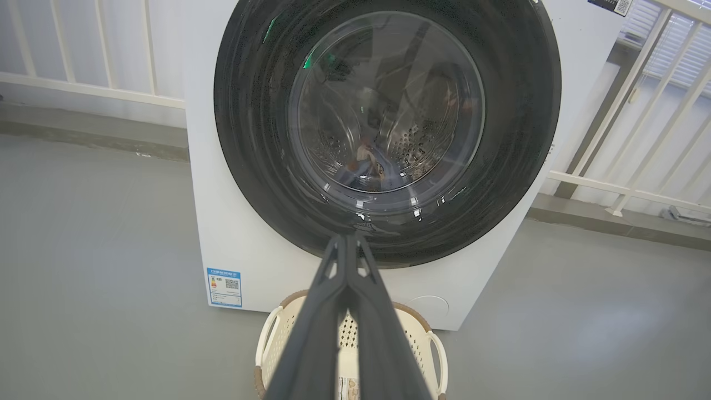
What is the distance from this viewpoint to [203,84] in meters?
0.363

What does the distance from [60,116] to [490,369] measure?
5.581ft

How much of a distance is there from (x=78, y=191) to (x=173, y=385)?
77.2cm

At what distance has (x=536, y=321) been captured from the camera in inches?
28.62

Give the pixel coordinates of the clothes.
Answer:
(366, 167)

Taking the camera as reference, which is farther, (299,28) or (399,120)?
(399,120)

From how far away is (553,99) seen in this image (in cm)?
33.7

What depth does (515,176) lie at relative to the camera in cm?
39.0

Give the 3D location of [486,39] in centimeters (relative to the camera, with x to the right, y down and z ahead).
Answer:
(16.3, -19.1, 32.9)

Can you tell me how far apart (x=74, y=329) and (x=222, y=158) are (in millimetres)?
466

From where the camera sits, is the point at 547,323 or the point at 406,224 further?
the point at 547,323

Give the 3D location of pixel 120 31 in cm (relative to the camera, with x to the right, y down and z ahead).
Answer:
(-80.0, -55.6, 88.1)

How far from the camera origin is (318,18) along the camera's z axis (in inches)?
13.04

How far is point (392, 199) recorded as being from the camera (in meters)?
0.474

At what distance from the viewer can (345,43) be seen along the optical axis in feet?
1.183

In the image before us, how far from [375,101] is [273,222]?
0.245m

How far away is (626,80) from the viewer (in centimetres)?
90.4

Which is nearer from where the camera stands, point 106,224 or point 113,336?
point 113,336
